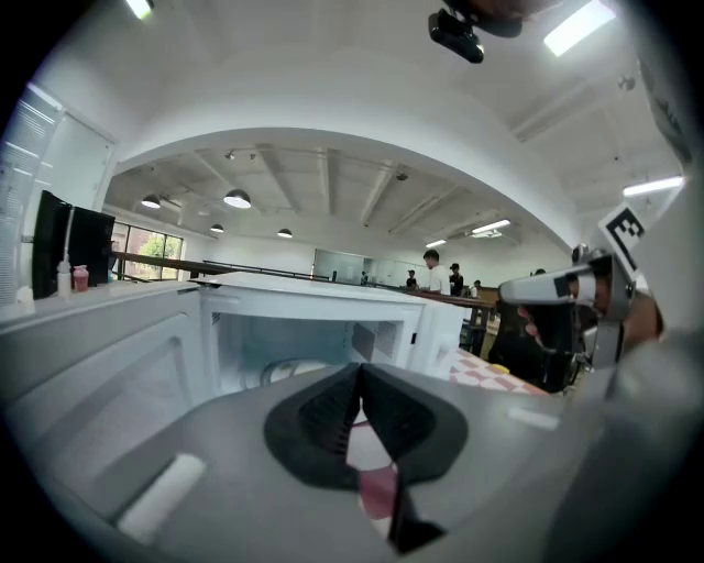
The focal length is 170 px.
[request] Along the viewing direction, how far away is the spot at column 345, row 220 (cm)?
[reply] I'd estimate 493.5 centimetres.
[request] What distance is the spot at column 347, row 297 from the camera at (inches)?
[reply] The spot at column 347, row 297 sits about 8.7 inches away.
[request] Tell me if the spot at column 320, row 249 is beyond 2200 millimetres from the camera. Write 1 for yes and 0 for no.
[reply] 1
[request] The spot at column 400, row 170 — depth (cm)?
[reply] Around 263.5 centimetres.
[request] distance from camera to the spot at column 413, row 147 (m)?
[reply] Close to 1.159 metres.
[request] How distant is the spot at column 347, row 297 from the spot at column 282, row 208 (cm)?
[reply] Around 530.7 centimetres.
